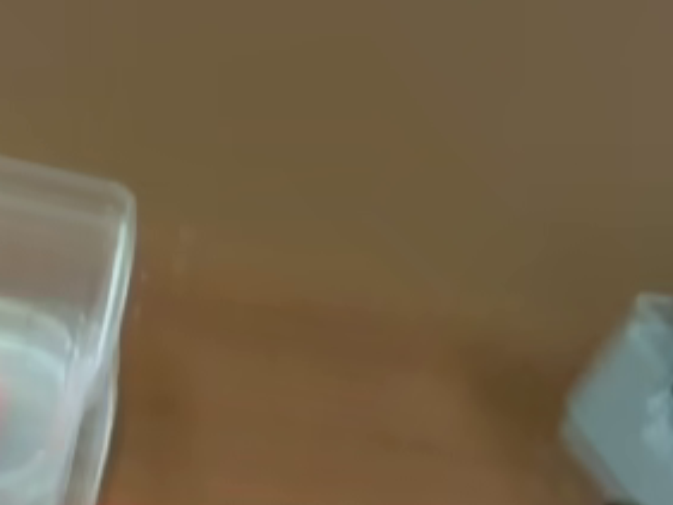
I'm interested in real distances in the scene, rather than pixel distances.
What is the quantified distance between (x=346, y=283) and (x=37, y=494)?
14.29 inches

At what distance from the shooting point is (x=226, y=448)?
454 millimetres

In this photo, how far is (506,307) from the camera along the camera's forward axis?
74.3 centimetres

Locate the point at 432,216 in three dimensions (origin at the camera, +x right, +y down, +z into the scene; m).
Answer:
(0.080, -0.031, 0.698)

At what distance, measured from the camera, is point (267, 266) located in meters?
0.66

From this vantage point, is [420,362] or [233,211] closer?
[420,362]

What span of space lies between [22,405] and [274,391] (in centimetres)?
16.9

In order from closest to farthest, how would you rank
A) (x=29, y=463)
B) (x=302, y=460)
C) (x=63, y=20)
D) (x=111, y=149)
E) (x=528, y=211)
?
(x=29, y=463) < (x=302, y=460) < (x=63, y=20) < (x=111, y=149) < (x=528, y=211)

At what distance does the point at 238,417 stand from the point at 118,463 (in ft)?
0.30

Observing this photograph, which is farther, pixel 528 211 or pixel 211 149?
pixel 528 211

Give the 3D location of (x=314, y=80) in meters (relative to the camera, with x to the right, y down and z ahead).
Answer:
(-0.019, -0.135, 0.620)

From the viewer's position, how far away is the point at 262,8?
58.5cm

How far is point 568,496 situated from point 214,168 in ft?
1.18

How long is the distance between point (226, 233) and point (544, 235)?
284 millimetres

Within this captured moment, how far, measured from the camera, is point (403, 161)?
2.188 feet

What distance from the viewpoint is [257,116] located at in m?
0.62

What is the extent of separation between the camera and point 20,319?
0.48 m

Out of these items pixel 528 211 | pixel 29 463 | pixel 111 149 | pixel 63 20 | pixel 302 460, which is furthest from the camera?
pixel 528 211

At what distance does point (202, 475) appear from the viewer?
42.9 cm

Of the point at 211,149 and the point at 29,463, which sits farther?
the point at 211,149

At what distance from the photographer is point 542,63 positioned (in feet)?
2.12

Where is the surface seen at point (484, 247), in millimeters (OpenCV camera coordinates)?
(129, -4, 722)

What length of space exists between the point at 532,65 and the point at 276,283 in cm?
26.6
